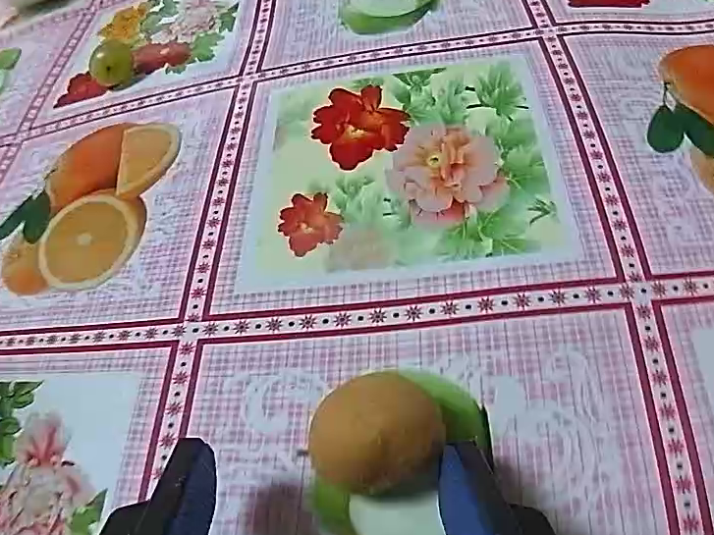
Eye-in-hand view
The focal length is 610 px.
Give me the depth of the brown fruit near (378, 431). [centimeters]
around 11.9 cm

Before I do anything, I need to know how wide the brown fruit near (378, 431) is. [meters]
around 0.028 m

